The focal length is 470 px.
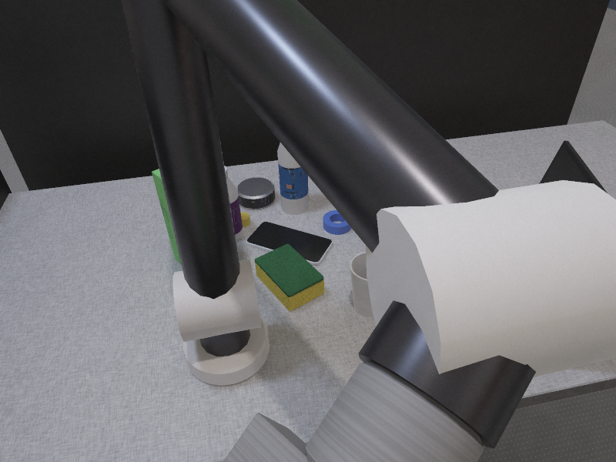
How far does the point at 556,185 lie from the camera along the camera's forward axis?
0.797 ft

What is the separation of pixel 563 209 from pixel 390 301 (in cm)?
9.4

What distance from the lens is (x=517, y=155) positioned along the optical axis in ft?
3.86

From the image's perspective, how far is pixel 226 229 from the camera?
0.58 m

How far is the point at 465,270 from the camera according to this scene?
19.6cm

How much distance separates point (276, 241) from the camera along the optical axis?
918 mm

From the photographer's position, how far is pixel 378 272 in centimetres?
26.0

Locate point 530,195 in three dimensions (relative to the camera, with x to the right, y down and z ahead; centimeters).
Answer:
(10.9, -1.8, 22.8)

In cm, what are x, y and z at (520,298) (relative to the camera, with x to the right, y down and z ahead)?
(9.0, 2.9, 19.7)

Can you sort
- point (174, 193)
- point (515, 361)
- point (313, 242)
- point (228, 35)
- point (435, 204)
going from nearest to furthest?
1. point (515, 361)
2. point (435, 204)
3. point (228, 35)
4. point (174, 193)
5. point (313, 242)

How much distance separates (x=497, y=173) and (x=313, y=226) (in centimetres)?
48.1

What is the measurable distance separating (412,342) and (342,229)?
2.394ft

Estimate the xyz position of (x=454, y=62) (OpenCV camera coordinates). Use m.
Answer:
(0.401, -0.460, 1.274)

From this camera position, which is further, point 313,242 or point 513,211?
point 313,242

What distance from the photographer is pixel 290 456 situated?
8.81 inches

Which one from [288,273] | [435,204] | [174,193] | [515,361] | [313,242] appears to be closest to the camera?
[515,361]

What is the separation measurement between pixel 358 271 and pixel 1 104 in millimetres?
951

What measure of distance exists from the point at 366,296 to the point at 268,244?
0.844 ft

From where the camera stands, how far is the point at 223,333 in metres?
0.64

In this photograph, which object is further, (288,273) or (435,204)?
(288,273)

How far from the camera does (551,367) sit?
0.722 ft

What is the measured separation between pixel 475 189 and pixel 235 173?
0.95 metres
